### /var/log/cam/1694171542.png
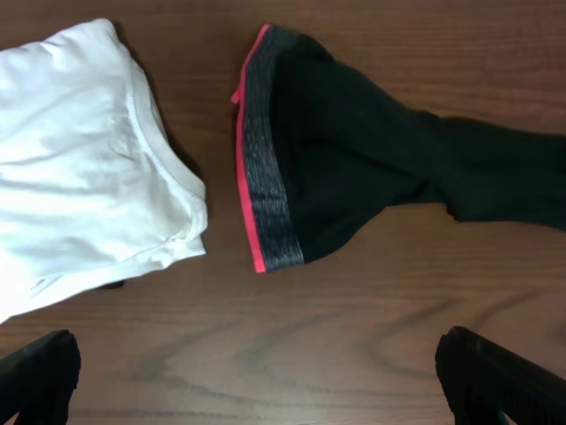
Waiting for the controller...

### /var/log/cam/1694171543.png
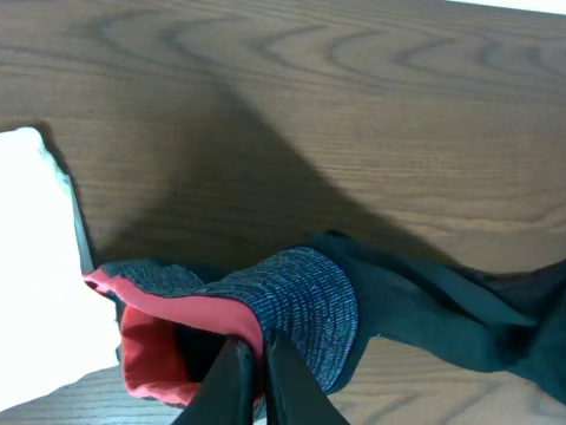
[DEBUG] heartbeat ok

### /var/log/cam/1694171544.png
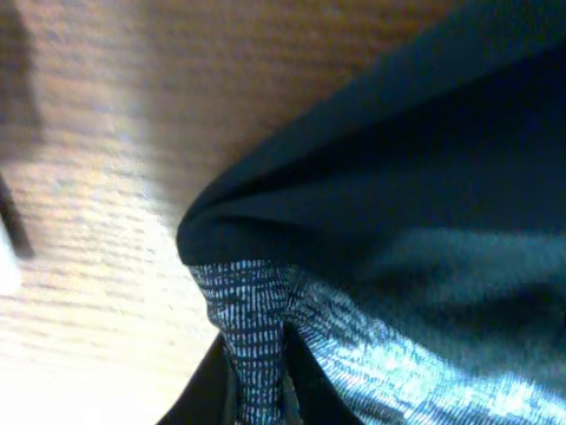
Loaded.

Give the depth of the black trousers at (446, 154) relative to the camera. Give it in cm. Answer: 8
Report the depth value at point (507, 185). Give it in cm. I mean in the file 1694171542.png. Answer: 39
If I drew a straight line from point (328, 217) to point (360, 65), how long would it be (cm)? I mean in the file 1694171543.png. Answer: 22
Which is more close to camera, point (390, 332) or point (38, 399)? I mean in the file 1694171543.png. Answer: point (38, 399)
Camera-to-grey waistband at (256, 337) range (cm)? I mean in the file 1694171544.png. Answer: 9
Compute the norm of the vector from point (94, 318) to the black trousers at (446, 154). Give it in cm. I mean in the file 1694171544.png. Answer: 10
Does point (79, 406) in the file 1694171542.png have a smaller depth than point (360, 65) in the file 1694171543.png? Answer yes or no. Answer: yes
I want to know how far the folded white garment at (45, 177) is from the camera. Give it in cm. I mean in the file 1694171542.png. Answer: 29
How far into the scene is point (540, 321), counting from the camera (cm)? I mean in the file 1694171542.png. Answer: 39
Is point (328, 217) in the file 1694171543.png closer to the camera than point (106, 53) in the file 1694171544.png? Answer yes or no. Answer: no
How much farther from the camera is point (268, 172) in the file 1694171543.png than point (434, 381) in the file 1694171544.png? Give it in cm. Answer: 34
